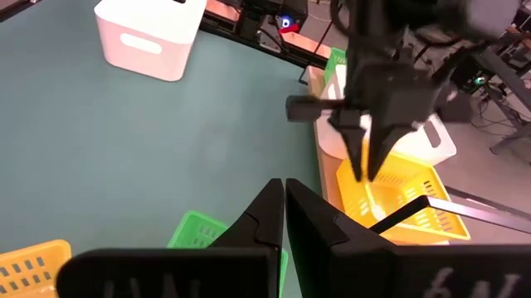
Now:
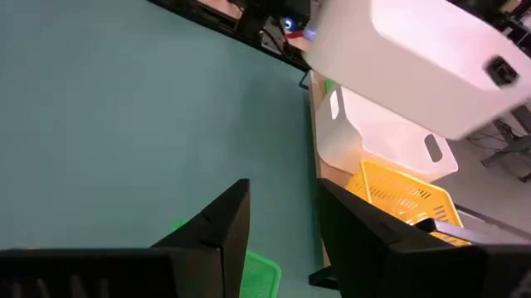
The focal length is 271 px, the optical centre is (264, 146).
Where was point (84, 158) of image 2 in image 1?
[99, 160]
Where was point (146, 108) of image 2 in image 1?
[154, 111]
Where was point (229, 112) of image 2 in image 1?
[232, 111]
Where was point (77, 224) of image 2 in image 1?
[98, 221]
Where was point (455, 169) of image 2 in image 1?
[454, 153]
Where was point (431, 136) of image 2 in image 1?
[429, 123]
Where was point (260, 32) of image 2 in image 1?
[258, 32]
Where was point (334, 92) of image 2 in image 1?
[332, 85]
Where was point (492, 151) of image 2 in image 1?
[500, 138]
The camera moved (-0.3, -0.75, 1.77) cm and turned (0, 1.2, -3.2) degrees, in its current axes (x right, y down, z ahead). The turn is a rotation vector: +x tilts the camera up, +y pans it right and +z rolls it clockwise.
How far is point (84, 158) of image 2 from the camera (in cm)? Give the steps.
Same point in image 1: (99, 160)
Lens distortion: small
Without the rotation = (99, 160) rotated by (0, -1.2, 3.2) degrees = (91, 151)
Parallax in x = 91 - 84 = 7 px, too small to triangulate
Depth by eye ≈ 29.5 cm
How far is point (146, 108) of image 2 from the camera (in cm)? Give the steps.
Same point in image 1: (154, 111)
Lens distortion: small
Without the rotation = (154, 111) rotated by (0, -1.2, 3.2) degrees = (149, 104)
Parallax in y = 104 - 108 = -4 px, too small to triangulate
Depth by eye ≈ 37.1 cm
